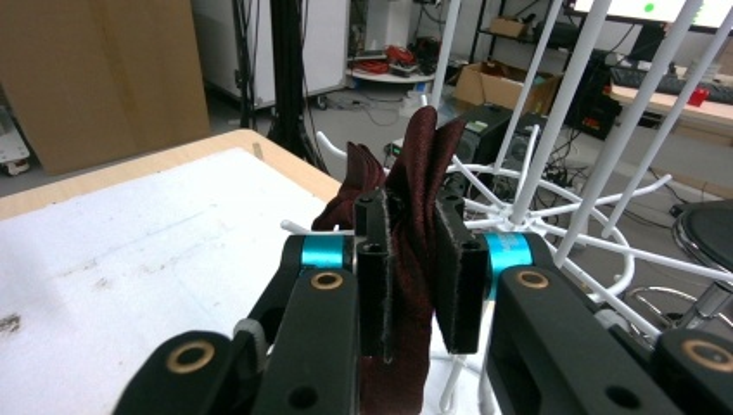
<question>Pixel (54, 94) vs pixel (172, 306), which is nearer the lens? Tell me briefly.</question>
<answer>Going with pixel (172, 306).</answer>
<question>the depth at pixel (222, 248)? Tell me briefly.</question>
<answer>I'd say 43.3 cm.</answer>
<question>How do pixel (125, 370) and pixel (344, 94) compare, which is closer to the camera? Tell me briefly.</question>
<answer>pixel (125, 370)</answer>
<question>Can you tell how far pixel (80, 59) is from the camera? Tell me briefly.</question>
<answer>I'd say 151.6 cm.</answer>
